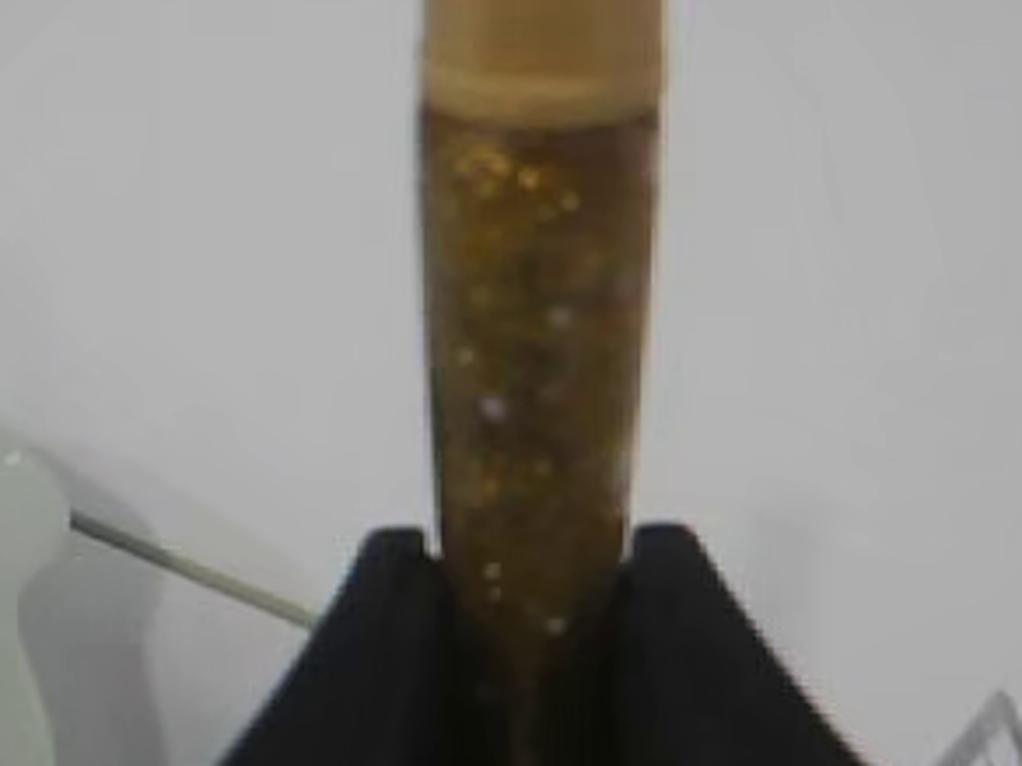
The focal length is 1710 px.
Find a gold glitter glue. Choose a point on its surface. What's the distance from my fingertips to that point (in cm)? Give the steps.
Where the fingertips would meet: at (519, 578), depth ≈ 12.1 cm
Gold glitter glue: at (547, 141), depth ≈ 9.4 cm
Forward = object depth - fingertip depth = 9.4 - 12.1 = -2.7 cm
Right of the fingertips ≈ 0.2 cm
Down from the fingertips ≈ -3.0 cm
Total distance = √(forward² + right² + down²) = √((-2.7)² + 0.2² + (-3.0)²) = 4.0 cm
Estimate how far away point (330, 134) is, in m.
0.513
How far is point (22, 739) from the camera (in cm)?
29.0
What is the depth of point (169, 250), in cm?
47.3
